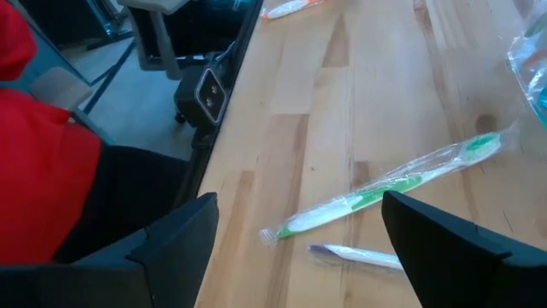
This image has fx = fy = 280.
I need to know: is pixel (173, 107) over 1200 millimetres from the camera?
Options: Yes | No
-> Yes
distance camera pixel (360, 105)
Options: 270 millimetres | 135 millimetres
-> 270 millimetres
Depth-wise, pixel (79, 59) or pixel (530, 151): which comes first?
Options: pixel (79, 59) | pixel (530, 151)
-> pixel (530, 151)
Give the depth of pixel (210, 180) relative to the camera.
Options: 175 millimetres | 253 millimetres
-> 253 millimetres
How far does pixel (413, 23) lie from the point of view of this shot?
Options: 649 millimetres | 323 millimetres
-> 323 millimetres
